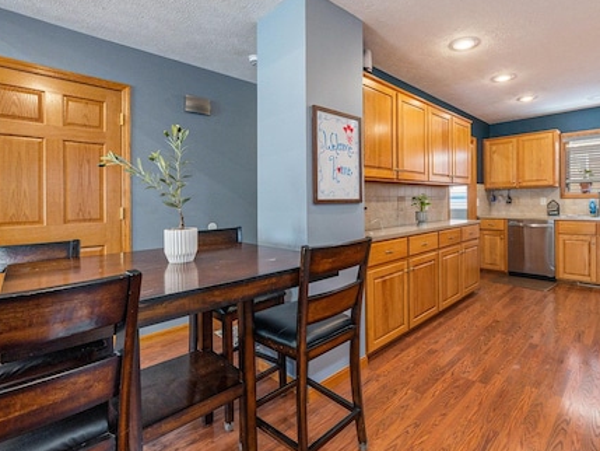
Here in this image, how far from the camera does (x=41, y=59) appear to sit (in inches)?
101

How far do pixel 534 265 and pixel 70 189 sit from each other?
17.5 feet

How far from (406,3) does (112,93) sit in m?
2.40

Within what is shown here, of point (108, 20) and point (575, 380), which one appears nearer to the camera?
point (575, 380)

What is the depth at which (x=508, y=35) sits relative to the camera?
7.78 feet

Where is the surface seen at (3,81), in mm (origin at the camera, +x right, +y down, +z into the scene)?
(-1964, -982, 2471)

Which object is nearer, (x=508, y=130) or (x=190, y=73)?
(x=190, y=73)

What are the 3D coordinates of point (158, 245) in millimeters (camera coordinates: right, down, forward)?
(-1231, 162, 3225)

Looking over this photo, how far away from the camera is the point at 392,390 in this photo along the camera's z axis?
2.15 m

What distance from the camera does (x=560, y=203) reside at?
4.57 m

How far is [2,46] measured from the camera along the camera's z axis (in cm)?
243

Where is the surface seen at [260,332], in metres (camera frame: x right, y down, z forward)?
(-0.16, 0.48, 1.61)

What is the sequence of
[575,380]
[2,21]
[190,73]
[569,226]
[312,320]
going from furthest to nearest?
[569,226] → [190,73] → [2,21] → [575,380] → [312,320]

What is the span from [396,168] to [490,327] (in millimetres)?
1701

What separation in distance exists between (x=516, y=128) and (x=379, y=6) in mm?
4121

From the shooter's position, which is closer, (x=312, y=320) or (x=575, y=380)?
(x=312, y=320)

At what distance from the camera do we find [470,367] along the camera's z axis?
7.62ft

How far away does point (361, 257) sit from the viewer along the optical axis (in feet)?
4.92

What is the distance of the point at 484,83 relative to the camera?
344 centimetres

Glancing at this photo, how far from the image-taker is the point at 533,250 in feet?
14.2

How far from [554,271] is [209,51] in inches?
193

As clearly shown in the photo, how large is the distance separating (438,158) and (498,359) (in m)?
1.99

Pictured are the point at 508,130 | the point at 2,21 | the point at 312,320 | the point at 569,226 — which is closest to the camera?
the point at 312,320
